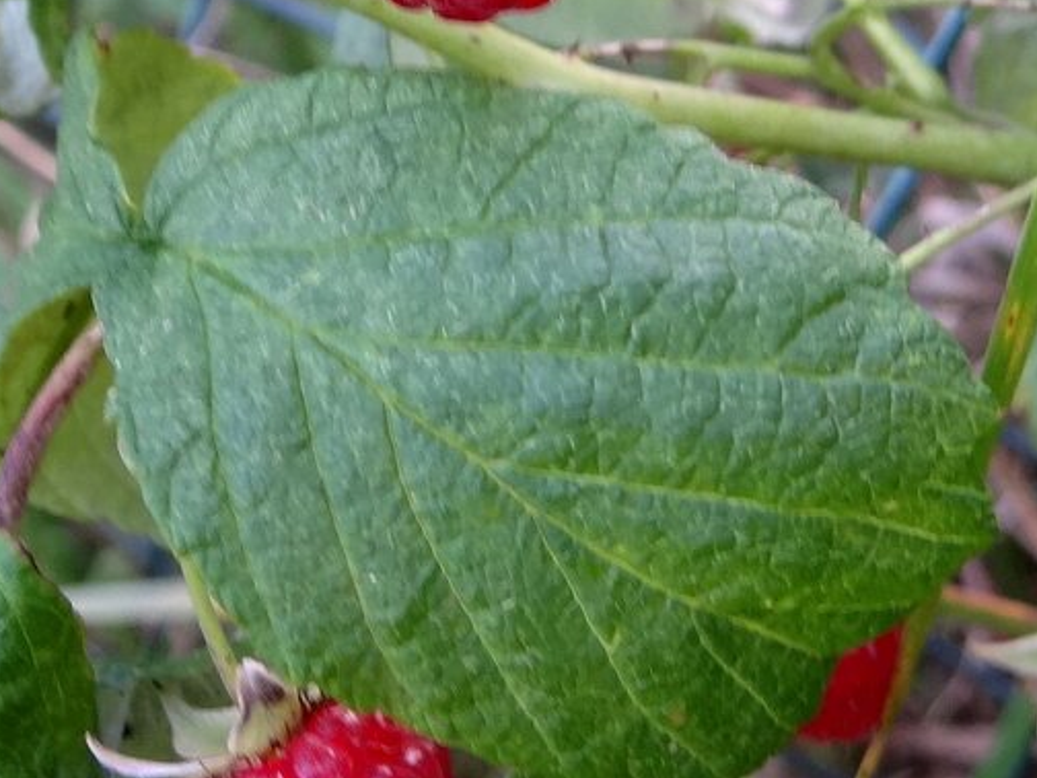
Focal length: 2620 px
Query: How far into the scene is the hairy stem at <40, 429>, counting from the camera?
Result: 17.0 cm
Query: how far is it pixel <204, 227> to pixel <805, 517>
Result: 3.9 cm
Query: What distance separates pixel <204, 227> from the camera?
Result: 15.5 cm
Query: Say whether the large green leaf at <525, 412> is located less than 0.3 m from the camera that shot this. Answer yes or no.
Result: yes
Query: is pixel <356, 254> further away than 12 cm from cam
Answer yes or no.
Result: yes
